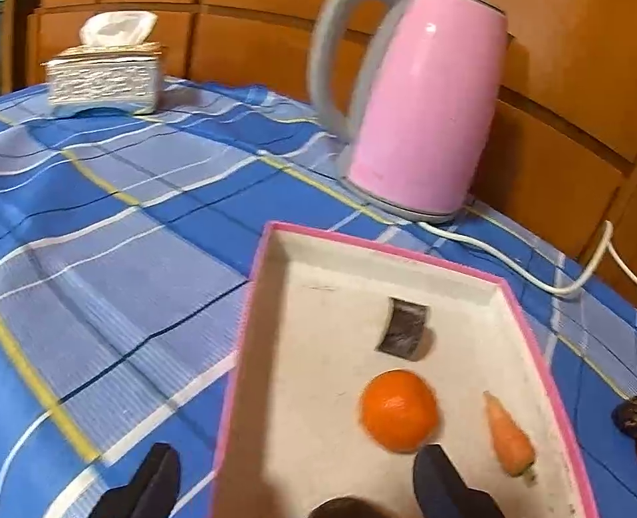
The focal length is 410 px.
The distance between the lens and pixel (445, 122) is 35 centimetres.
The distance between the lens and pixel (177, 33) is 70 centimetres.
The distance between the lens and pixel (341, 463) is 17 centimetres.
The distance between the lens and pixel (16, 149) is 38 centimetres.
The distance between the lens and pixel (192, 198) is 35 centimetres.
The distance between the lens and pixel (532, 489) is 18 centimetres.
